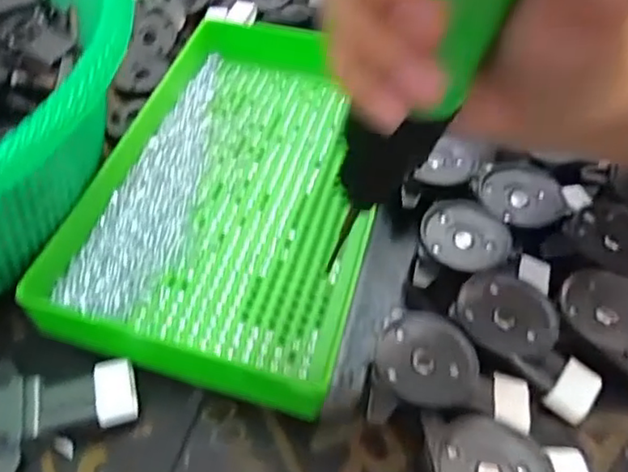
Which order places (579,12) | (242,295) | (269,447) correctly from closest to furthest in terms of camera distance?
(579,12)
(269,447)
(242,295)

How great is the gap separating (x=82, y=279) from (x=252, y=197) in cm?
10.5

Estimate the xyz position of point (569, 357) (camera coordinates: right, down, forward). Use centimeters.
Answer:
(11.2, 5.4, 30.0)

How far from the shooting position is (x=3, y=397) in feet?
0.861

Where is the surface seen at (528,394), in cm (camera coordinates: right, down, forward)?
(9.2, 6.9, 29.3)

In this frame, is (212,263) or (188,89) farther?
(188,89)

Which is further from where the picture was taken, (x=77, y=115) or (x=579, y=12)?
(x=77, y=115)

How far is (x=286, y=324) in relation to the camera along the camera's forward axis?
0.306m

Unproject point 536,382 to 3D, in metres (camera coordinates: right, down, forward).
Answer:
(0.097, 0.065, 0.296)

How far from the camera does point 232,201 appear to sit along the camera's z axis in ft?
1.157

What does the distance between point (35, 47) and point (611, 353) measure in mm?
331

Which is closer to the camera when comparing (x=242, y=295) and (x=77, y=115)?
(x=77, y=115)

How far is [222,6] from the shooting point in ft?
1.578

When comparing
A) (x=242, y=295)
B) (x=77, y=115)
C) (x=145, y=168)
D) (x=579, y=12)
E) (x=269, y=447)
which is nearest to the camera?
(x=579, y=12)

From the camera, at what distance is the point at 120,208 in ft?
1.102

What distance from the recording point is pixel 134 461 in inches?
10.66

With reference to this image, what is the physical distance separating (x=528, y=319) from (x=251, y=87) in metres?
0.229

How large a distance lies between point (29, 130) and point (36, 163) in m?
0.013

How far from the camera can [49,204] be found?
0.276m

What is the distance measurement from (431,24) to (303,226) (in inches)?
7.56

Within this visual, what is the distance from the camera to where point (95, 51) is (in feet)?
0.849

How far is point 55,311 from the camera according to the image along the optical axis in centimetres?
26.9

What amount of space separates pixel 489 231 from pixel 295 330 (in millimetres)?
112
